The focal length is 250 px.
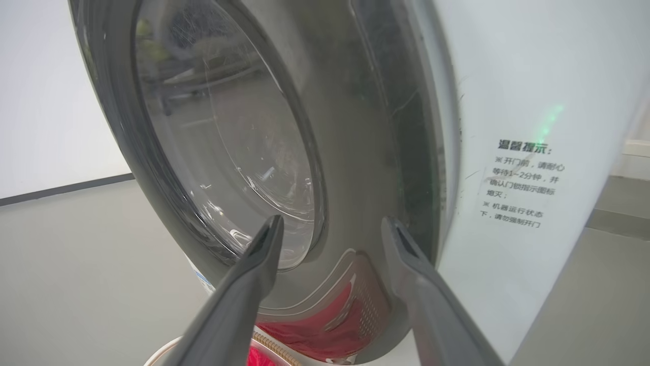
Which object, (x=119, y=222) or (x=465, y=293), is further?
(x=119, y=222)

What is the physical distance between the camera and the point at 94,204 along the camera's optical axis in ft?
3.66

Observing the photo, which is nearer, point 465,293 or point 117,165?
point 465,293

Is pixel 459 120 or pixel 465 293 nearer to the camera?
pixel 459 120

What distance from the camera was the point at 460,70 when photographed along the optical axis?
11.4 cm

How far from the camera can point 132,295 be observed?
64.3 centimetres

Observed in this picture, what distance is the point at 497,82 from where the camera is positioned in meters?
0.11

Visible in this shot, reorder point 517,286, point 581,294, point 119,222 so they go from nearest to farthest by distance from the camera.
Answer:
point 517,286 → point 581,294 → point 119,222

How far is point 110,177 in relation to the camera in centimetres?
121.9

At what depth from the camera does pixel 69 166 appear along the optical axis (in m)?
1.14

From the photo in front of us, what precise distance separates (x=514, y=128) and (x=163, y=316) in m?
0.76

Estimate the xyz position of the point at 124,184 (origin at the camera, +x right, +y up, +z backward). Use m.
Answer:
(-1.088, 0.005, -1.281)

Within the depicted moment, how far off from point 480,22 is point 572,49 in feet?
0.12

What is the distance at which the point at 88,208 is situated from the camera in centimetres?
107.3

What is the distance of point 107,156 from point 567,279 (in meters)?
1.78

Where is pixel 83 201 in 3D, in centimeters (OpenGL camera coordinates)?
(-121.1, -7.4, -116.2)

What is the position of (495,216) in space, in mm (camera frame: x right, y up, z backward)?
(91, -17, -134)

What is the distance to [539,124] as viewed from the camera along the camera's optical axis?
0.350ft

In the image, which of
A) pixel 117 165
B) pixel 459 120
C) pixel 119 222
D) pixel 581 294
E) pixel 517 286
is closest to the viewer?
pixel 459 120

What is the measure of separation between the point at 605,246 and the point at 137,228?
148.9cm

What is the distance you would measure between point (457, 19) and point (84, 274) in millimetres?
1061

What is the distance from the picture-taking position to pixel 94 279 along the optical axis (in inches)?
27.34
